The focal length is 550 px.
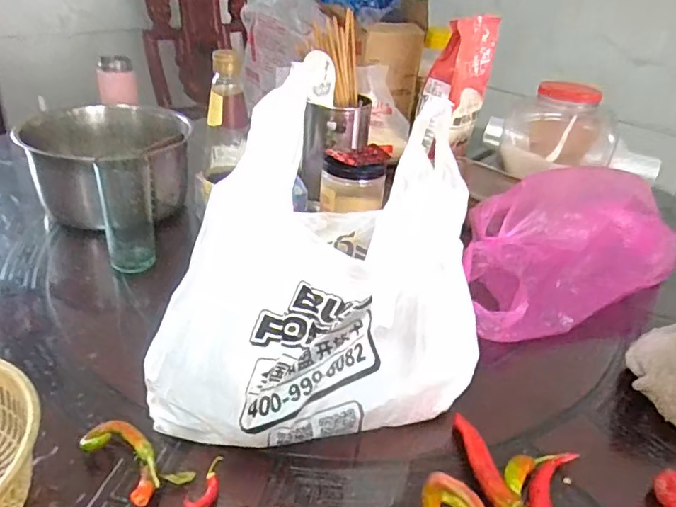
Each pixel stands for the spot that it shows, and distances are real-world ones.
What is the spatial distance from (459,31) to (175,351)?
0.72m

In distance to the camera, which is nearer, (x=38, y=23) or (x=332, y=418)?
(x=332, y=418)

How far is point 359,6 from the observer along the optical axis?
100.1 cm

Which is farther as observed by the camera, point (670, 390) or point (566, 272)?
point (566, 272)

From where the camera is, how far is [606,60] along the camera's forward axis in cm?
128.9

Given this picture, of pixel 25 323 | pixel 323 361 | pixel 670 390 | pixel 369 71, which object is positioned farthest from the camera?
pixel 369 71

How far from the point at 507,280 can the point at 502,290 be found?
0.01 meters

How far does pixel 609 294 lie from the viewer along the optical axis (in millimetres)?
647

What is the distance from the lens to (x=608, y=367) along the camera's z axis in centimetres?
58.8

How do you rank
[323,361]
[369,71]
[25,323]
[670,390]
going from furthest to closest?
[369,71], [25,323], [670,390], [323,361]

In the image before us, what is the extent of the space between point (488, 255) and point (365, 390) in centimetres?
28.9

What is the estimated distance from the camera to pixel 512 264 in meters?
0.66

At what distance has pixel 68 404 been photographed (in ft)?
1.58

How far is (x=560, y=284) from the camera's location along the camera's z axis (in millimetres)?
667

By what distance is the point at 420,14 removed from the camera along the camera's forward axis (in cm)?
106.5

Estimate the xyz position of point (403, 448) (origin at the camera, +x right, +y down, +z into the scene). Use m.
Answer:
(0.057, 0.170, 0.477)

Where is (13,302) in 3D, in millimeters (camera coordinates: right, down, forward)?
(-356, 53, 591)

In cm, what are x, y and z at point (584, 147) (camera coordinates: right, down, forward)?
(42.5, -18.3, 95.5)

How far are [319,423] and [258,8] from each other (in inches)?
32.90

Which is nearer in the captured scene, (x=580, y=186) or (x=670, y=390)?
(x=670, y=390)

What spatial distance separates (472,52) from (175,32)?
1202 millimetres

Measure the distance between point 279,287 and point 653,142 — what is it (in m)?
1.19

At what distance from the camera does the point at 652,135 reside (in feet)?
4.14
